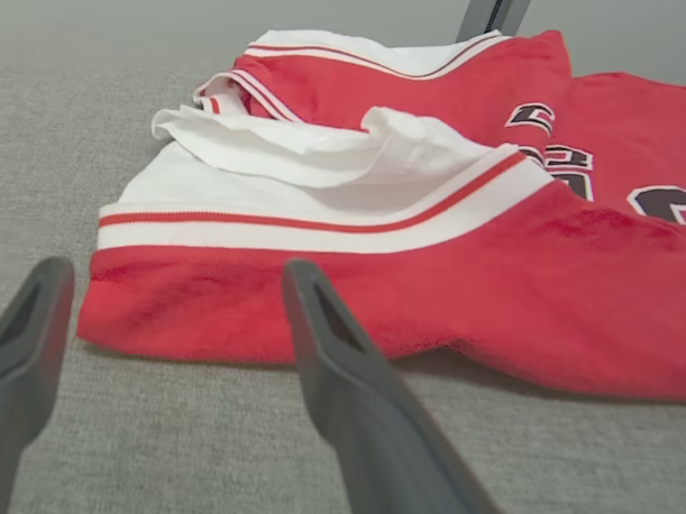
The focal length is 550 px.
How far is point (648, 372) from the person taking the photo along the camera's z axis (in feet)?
0.610

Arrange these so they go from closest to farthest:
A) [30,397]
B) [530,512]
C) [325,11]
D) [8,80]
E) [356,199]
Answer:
[30,397], [530,512], [356,199], [8,80], [325,11]

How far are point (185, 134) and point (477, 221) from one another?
0.116 meters

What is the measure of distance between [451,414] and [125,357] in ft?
0.315

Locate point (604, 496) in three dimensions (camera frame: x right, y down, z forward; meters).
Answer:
(0.067, 0.063, 0.167)

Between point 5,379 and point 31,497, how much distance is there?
0.076 m

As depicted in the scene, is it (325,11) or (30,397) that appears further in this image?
(325,11)

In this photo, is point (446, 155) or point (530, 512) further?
point (446, 155)

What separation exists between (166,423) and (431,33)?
649mm

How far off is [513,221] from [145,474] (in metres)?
0.146

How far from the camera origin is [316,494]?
0.472 feet

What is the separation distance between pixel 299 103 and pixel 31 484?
217 mm

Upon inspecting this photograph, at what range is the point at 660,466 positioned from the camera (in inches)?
7.01

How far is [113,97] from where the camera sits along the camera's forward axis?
0.913ft

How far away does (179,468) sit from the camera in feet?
0.453

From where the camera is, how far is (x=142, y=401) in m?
0.148

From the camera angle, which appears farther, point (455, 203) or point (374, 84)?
point (374, 84)

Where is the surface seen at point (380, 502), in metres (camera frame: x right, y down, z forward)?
(0.004, 0.030, 0.071)

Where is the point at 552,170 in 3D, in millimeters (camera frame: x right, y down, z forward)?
(94, -41, 282)

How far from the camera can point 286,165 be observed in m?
0.211

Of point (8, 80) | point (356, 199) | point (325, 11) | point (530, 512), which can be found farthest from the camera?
point (325, 11)

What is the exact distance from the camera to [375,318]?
16.4cm

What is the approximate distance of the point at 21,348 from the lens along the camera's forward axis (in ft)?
0.237
